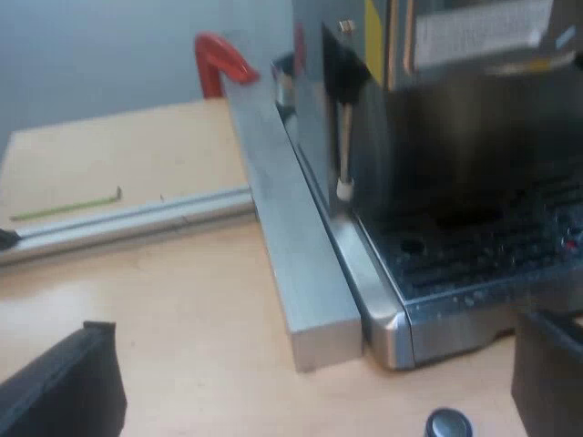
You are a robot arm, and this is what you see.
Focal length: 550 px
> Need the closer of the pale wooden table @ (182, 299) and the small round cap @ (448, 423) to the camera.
The small round cap.
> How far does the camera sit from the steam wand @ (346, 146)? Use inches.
16.3 in.
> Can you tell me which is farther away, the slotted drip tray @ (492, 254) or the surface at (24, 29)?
The surface at (24, 29).
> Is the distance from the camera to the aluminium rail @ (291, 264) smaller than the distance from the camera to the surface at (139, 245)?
Yep.
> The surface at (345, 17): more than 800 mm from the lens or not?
Nope.
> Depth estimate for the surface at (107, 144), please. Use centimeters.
67.8 cm.
